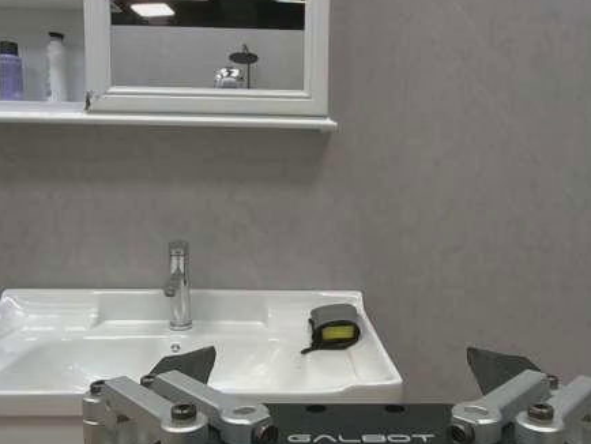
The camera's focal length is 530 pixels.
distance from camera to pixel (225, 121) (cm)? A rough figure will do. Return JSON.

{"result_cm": 109}

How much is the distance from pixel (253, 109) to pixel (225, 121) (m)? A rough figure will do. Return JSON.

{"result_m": 0.06}

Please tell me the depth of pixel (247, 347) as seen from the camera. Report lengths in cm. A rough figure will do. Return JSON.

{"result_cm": 113}

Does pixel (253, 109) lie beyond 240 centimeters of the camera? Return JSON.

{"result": false}

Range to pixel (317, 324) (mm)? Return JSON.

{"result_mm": 1060}

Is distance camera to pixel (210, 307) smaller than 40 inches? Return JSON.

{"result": false}

